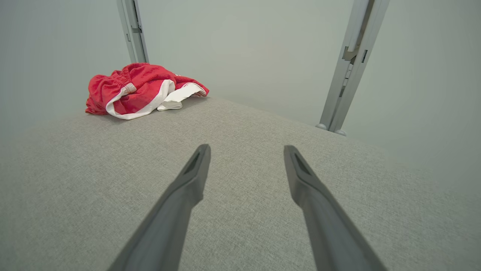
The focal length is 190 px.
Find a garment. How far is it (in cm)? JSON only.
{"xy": [135, 90], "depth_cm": 39.6}
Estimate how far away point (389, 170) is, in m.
0.282
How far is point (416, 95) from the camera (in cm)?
49.2
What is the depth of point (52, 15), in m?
0.670
